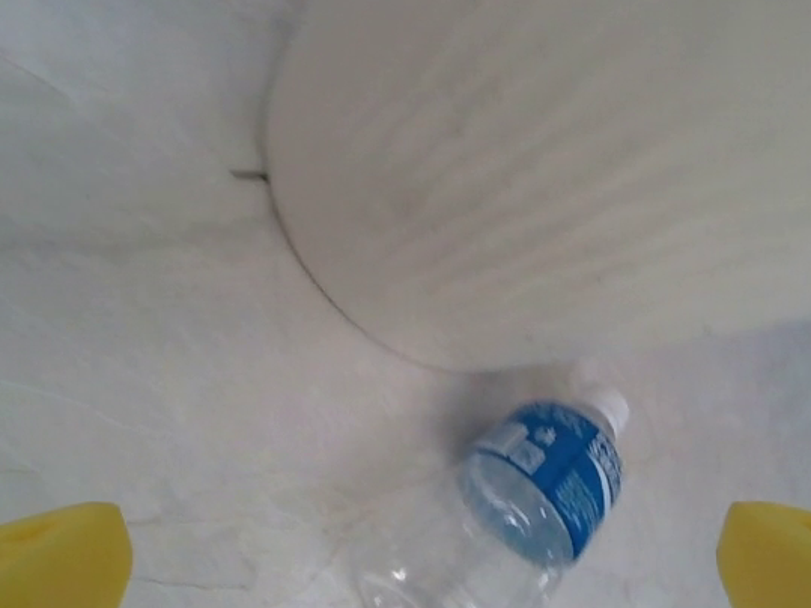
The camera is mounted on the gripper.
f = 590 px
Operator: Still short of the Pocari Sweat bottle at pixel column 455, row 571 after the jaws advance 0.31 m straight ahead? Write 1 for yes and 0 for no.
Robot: 0
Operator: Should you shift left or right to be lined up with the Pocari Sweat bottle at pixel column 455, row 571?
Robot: right
